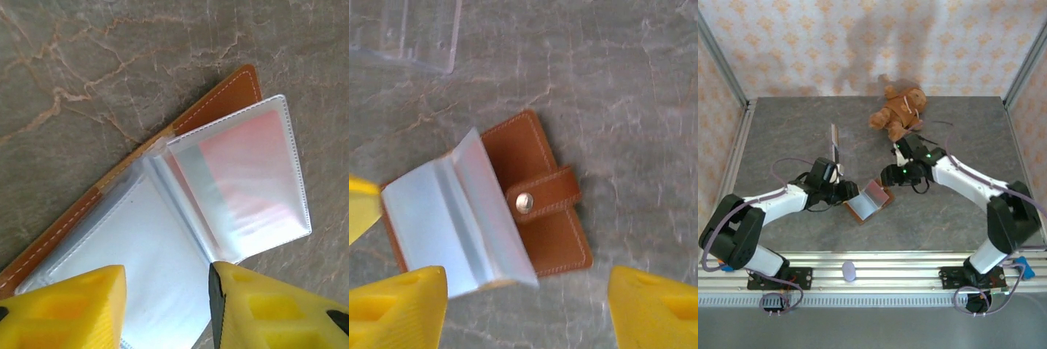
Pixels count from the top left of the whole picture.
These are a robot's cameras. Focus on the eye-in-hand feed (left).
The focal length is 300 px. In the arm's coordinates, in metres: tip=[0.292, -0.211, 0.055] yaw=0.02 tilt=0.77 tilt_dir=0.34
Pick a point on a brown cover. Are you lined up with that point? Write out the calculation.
Brown cover: at (216, 107)
Going straight down, the gripper lands at: (115, 245)
Error right in the picture ≈ 0.063 m
Error up in the picture ≈ 0.050 m
Picture right, in the arm's axes = (cos(yaw), sin(yaw)) = (cos(0.02), sin(0.02)) = (1.000, 0.020)
Picture up, in the arm's axes = (-sin(yaw), cos(yaw)) = (-0.020, 1.000)
Move = error right × picture right + error up × picture up = 0.063 × (1.000, 0.020) + 0.050 × (-0.020, 1.000) = (0.062, 0.051) m
New position = tip + move = (0.292, -0.211) + (0.062, 0.051) = (0.354, -0.160) m
Distance to move = √(0.062² + 0.051²) = 0.080 m
Lined up (within 0.02 m)? 0.080 ≥ 0.02, so no
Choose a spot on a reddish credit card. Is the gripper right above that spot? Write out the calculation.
Reddish credit card: at (250, 160)
Going straight down, the gripper lands at: (115, 245)
Error right in the picture ≈ 0.066 m
Error up in the picture ≈ 0.026 m
Picture right, in the arm's axes = (cos(yaw), sin(yaw)) = (cos(0.02), sin(0.02)) = (1.000, 0.020)
Picture up, in the arm's axes = (-sin(yaw), cos(yaw)) = (-0.020, 1.000)
Move = error right × picture right + error up × picture up = 0.066 × (1.000, 0.020) + 0.026 × (-0.020, 1.000) = (0.065, 0.027) m
New position = tip + move = (0.292, -0.211) + (0.065, 0.027) = (0.357, -0.184) m
Distance to move = √(0.065² + 0.027²) = 0.070 m
Lined up (within 0.02 m)? 0.070 ≥ 0.02, so no
